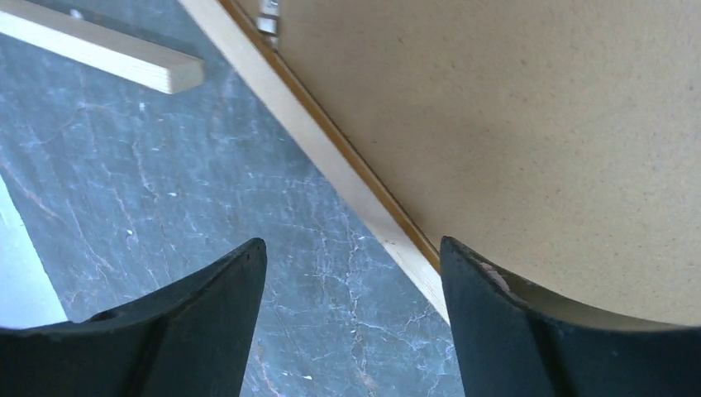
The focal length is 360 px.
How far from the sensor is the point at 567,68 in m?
0.116

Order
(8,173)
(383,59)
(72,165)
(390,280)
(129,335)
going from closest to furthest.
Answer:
(129,335)
(383,59)
(390,280)
(72,165)
(8,173)

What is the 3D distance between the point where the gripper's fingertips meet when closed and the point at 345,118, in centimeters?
5.3

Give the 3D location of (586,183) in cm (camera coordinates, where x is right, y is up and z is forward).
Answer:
(8.6, 0.6, 13.2)

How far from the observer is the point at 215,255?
0.257 meters

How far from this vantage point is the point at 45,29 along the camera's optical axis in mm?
175

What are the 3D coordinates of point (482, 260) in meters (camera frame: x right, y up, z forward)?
(0.040, -0.019, 0.112)

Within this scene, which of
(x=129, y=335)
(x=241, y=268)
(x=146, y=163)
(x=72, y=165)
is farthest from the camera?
(x=72, y=165)

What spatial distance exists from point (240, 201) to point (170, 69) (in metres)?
0.084

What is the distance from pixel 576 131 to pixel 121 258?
1.149ft

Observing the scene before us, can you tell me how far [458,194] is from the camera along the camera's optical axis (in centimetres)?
15.1

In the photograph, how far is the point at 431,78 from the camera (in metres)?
0.132

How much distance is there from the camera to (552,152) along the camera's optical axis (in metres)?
0.131

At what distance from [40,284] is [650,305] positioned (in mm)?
567

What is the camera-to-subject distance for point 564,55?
0.115 m

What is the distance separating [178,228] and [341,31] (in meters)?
0.192

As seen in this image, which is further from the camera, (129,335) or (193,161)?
(193,161)

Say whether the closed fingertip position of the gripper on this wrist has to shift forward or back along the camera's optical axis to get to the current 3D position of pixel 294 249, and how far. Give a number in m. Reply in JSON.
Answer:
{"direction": "forward", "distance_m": 0.071}

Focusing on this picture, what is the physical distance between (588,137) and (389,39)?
0.079 m

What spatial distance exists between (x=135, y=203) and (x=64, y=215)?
109 millimetres

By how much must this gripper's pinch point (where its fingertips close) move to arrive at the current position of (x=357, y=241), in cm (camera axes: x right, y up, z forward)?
(0.3, -0.5, 4.9)

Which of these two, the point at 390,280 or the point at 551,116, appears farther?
the point at 390,280

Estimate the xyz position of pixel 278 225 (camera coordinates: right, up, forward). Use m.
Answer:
(-0.046, -0.016, 0.216)

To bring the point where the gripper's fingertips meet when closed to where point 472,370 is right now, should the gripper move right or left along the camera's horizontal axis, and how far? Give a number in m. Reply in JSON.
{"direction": "right", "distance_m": 0.037}

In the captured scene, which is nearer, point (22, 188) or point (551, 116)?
point (551, 116)

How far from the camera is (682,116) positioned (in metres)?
0.112

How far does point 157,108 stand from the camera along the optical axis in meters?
0.207
